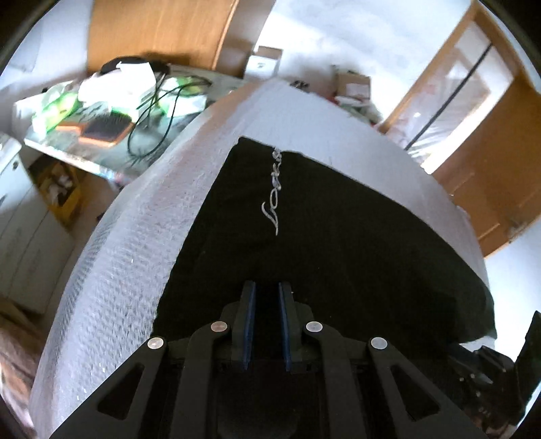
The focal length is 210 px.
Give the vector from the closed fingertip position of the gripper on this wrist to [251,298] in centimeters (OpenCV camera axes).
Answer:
(-0.8, -0.2, -3.2)

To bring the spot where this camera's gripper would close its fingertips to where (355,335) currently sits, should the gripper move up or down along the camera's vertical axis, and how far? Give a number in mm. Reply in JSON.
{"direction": "down", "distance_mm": 41}

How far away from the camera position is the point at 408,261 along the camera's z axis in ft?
0.62

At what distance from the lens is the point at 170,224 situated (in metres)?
0.13

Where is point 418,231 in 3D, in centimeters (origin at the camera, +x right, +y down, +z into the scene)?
(20.2, -0.1, 23.0)

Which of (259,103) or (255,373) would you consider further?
(259,103)

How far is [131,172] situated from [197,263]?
0.893 feet

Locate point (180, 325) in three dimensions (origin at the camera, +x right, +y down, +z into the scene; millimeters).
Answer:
(-49, 52, 99)

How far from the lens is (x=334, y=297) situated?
0.14 m

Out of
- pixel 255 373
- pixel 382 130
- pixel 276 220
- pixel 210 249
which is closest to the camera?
pixel 255 373

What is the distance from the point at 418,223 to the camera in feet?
0.79

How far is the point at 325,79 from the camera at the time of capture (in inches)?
38.12

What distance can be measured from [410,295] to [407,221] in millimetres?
106

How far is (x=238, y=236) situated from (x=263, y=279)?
0.03m

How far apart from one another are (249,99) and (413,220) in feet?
0.96

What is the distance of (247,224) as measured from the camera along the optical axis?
141 millimetres

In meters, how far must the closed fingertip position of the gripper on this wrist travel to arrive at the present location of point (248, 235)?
0.04

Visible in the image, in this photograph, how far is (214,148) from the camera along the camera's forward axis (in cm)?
18.3

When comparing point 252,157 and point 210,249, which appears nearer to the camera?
point 210,249

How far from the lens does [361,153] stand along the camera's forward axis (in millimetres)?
297

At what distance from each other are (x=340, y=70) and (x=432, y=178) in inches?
35.04

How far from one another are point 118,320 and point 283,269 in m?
0.11

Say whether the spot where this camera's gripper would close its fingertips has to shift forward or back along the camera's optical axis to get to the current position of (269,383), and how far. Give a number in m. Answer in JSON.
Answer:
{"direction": "back", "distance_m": 0.035}

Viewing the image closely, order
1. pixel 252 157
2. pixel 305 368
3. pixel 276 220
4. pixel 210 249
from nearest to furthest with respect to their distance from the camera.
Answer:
1. pixel 305 368
2. pixel 210 249
3. pixel 276 220
4. pixel 252 157

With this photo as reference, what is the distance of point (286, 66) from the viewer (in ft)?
3.14

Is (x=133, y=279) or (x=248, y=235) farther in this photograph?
(x=248, y=235)

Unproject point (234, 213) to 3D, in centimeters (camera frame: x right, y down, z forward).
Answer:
(-2.5, -1.3, 14.4)
